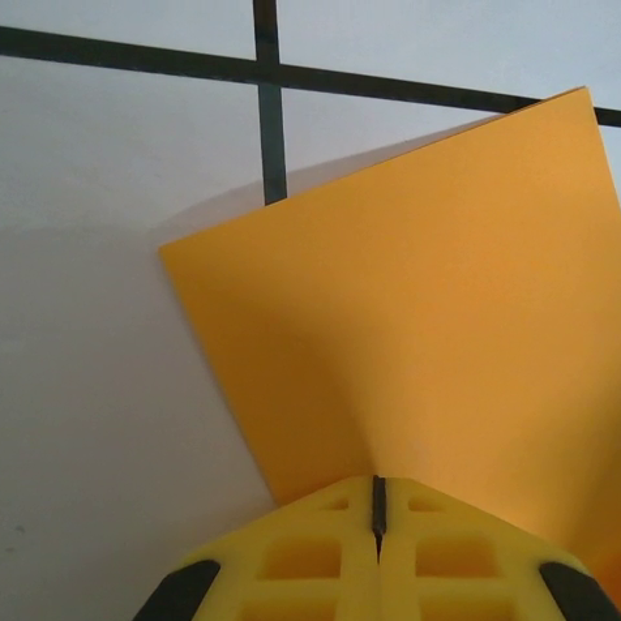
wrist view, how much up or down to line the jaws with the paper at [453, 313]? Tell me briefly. Around 2.7 cm up, I think.
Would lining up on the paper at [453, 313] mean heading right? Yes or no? yes
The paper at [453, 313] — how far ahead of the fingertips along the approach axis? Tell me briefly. 2.3 cm from the fingertips.
